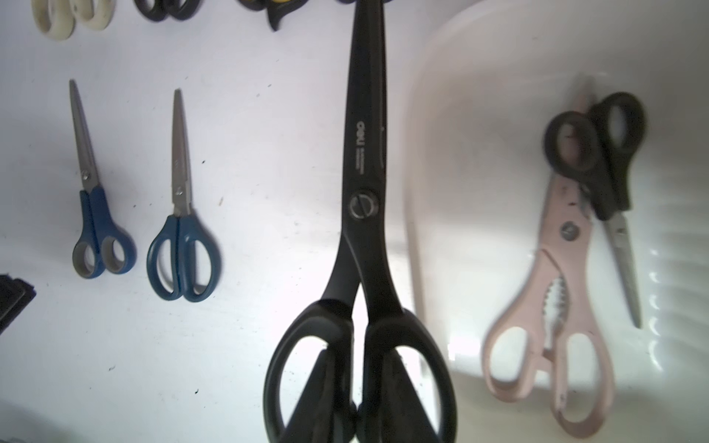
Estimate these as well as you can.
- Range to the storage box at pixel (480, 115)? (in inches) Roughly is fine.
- 7in
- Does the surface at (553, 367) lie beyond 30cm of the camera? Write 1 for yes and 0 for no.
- 0
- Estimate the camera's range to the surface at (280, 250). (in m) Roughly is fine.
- 0.20m
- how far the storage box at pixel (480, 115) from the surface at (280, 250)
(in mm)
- 173mm
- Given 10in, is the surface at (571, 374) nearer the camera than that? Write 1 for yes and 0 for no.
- 1
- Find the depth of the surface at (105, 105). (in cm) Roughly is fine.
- 22cm
